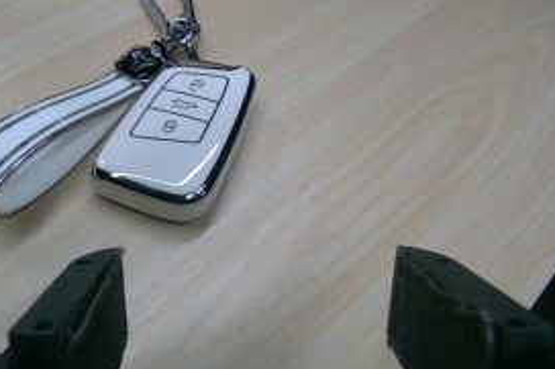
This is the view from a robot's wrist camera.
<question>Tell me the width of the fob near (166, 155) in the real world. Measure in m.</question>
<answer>Just about 0.039 metres.</answer>
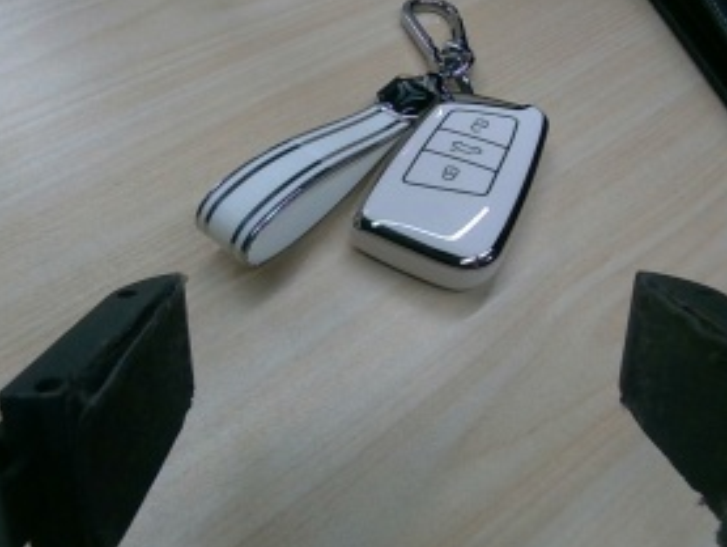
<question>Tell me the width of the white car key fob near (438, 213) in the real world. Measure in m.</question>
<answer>Just about 0.038 metres.</answer>
